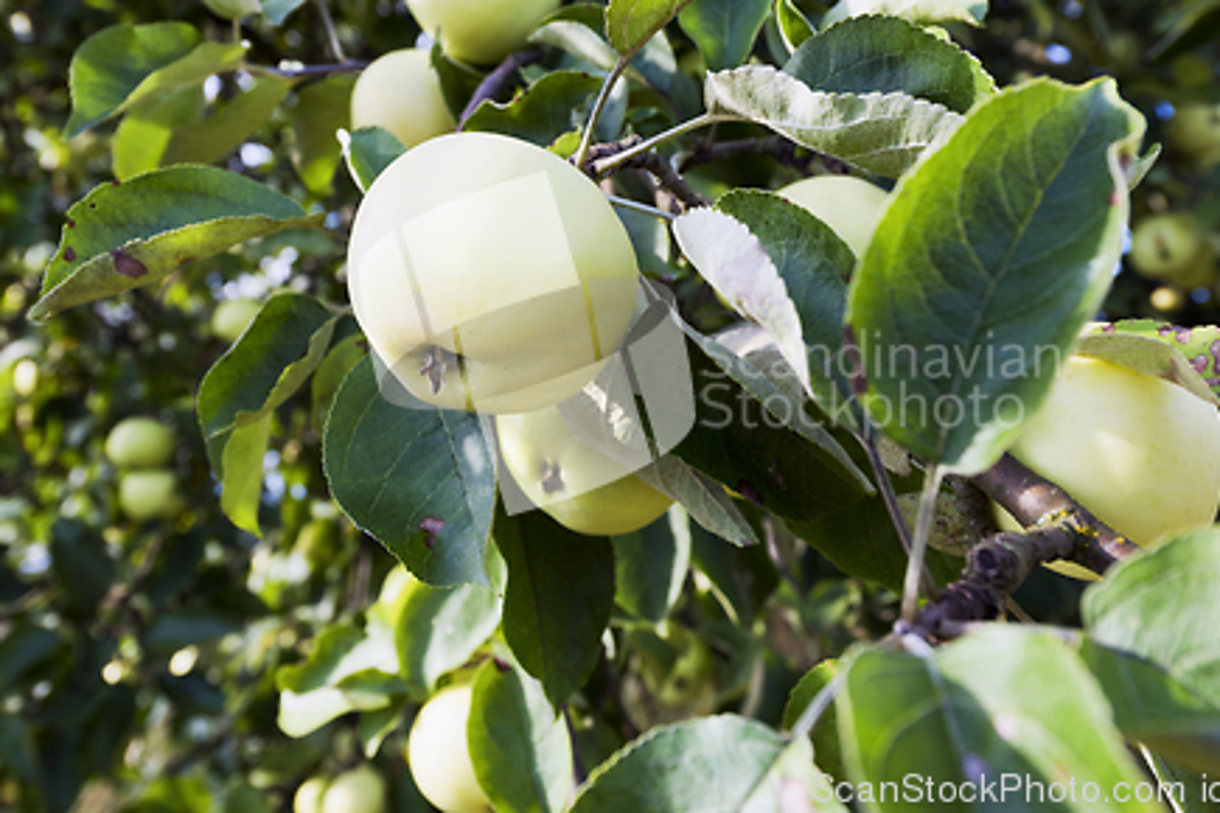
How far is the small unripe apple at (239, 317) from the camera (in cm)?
105.1
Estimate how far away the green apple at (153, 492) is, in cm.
111.0
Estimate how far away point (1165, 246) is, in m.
1.162
